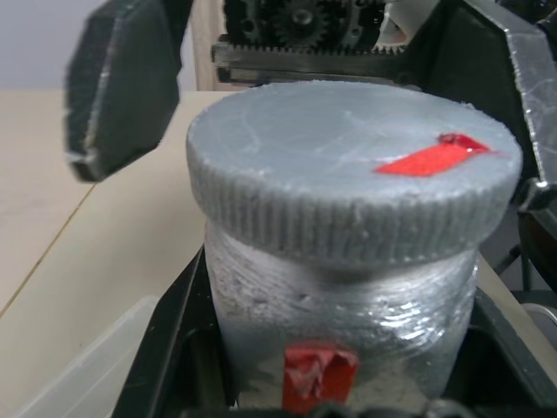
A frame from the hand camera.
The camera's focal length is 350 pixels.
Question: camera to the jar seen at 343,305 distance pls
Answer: About 5.2 cm.

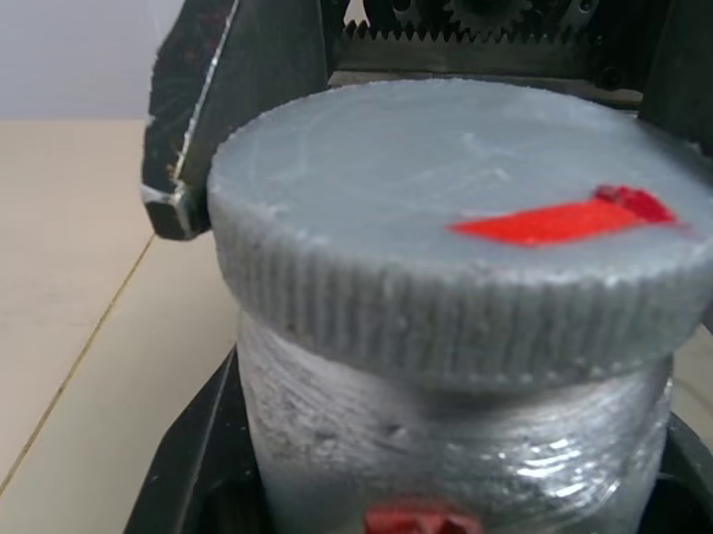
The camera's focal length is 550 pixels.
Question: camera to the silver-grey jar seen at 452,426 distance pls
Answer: About 5.1 cm.

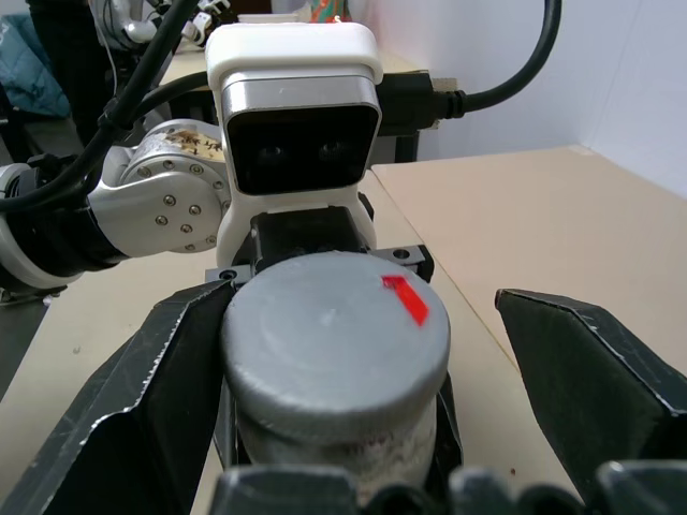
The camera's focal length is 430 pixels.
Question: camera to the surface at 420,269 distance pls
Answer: About 14.2 cm.

